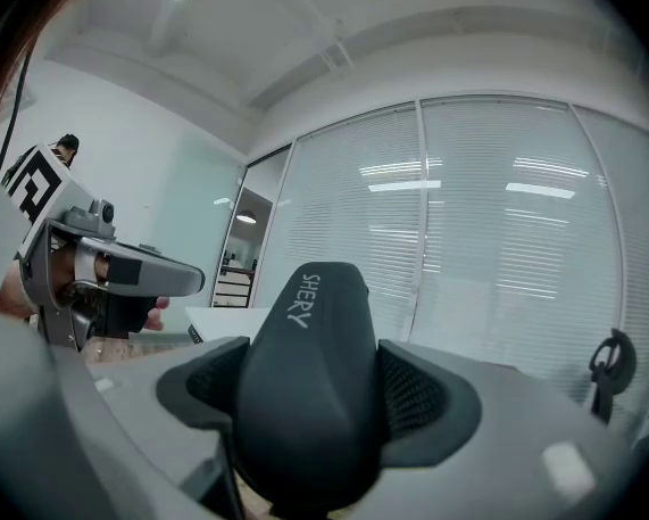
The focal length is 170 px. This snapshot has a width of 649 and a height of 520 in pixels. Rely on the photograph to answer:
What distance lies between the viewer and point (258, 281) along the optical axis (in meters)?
1.31

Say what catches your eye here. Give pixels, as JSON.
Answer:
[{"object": "glasses case", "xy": [310, 381]}]

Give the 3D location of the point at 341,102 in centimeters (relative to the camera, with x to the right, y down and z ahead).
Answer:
(17.7, -141.7, 121.7)

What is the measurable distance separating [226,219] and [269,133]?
120.5 centimetres

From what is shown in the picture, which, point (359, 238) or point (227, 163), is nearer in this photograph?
point (359, 238)

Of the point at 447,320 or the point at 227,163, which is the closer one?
the point at 447,320

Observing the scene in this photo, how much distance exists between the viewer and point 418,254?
2.392 feet

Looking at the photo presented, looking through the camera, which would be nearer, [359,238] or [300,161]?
[359,238]

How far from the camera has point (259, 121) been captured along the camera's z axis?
2.03m

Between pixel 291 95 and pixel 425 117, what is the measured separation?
2.01 m

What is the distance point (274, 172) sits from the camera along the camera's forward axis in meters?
2.00

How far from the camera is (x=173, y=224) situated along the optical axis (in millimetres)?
1395

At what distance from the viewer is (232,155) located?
5.845ft

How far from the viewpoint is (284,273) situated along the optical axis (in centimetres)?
116.9

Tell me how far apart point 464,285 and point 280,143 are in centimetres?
193.6

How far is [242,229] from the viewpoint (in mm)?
3180

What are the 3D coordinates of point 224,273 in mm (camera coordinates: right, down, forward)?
(-1631, 234, 2539)

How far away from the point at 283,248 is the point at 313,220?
0.30 meters
